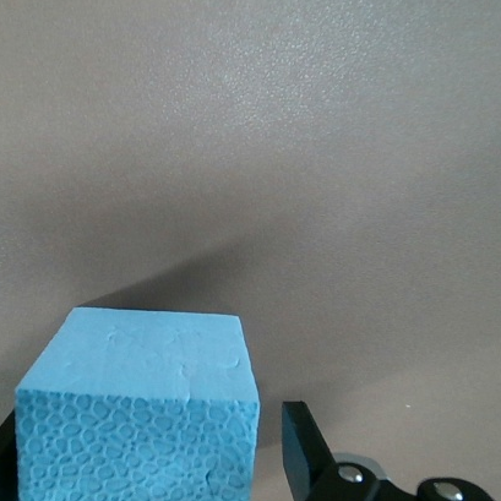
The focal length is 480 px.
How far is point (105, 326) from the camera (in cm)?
15.3
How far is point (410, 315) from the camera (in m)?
0.170
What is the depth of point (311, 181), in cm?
16.2
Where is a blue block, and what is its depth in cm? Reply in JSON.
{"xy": [139, 407], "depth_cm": 11.1}
